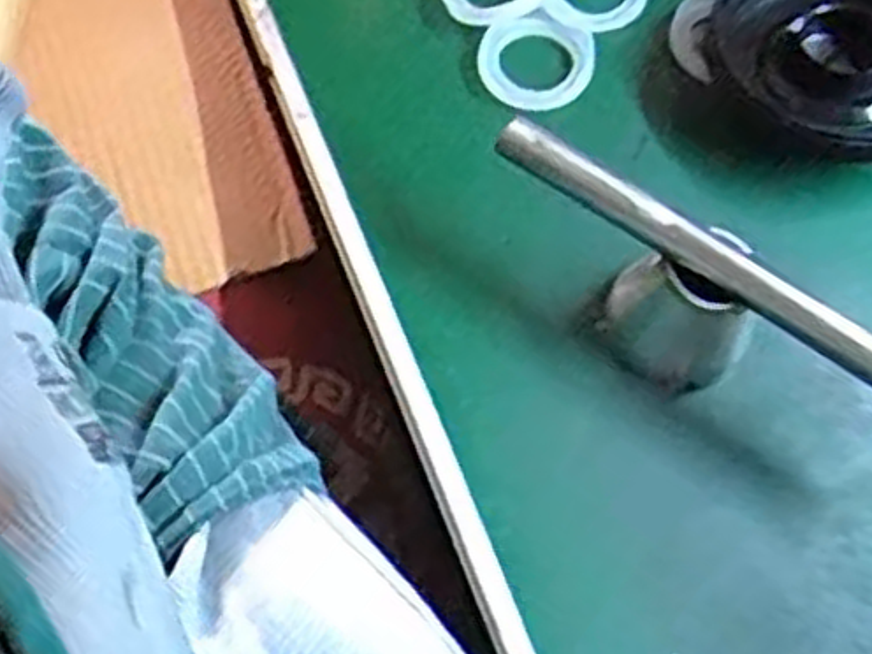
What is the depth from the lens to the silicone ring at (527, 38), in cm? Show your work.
Opposite edges: (475, 62), (595, 62)
Actual span parallel to the image plane ≈ 5.9 cm
Apparent span = 595 - 475 = 120 px
Focal length ≈ 1140 px
Distance = focal length · actual span / apparent span = 1140 · 5.9 / 120 = 56.0 cm
